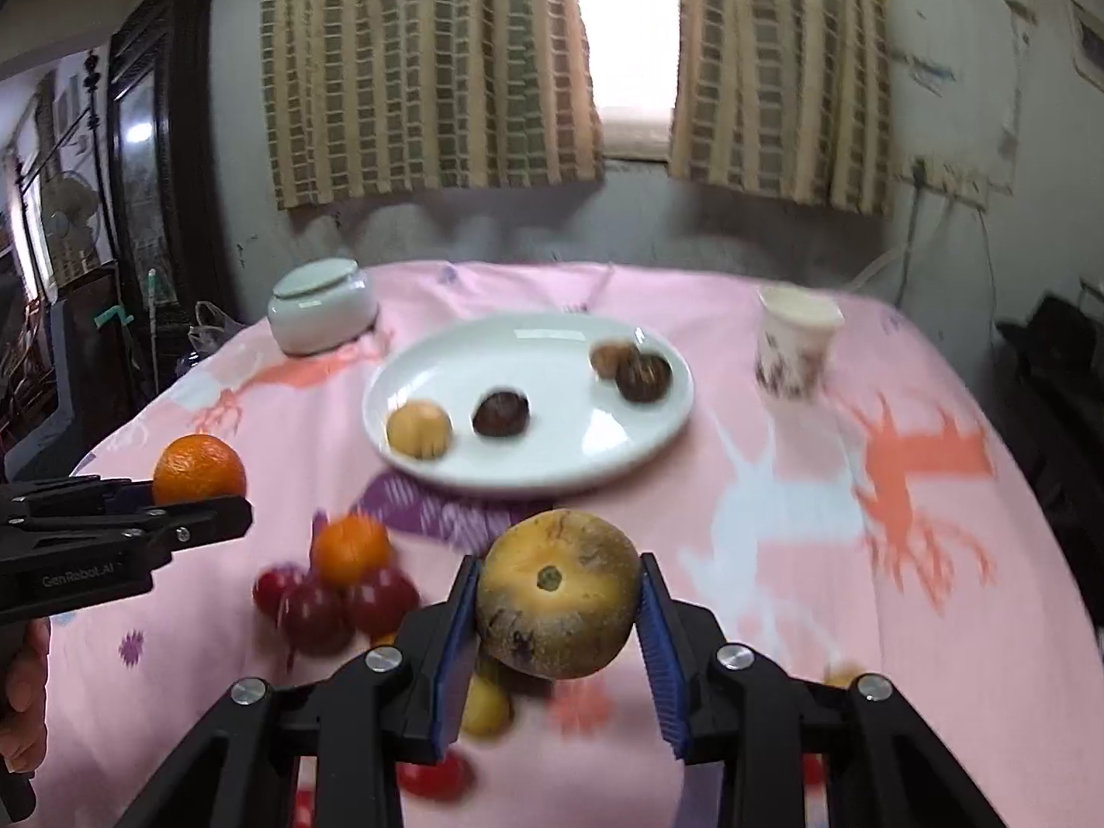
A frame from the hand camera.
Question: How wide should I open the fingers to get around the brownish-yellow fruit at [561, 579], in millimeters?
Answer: approx. 36 mm

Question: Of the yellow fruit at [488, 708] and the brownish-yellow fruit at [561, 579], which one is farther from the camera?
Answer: the yellow fruit

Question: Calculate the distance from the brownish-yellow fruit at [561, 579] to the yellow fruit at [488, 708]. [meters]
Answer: approx. 0.115 m

